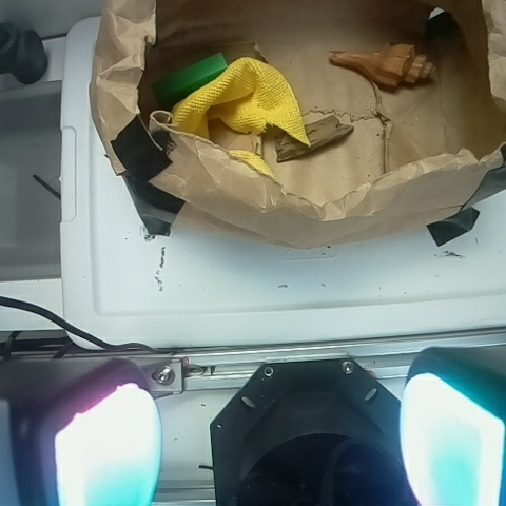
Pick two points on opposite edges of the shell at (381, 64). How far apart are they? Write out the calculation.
Physical size ≈ 3.2 cm
Edge pixels: (380, 50), (385, 89)
Size in the image = √((385 − 380)² + (89 − 50)²) = 39 px
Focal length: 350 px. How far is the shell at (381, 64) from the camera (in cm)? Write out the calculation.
Depth = focal length × physical size ÷ size in the image = 350 × 3.2 ÷ 39 = 28.7 cm
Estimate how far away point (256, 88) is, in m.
0.266
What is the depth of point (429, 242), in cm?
28.4
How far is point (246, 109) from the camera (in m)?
0.273
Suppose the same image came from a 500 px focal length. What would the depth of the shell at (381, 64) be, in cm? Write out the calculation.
Depth = focal length × physical size ÷ size in the image = 500 × 3.2 ÷ 39 = 41.0 cm
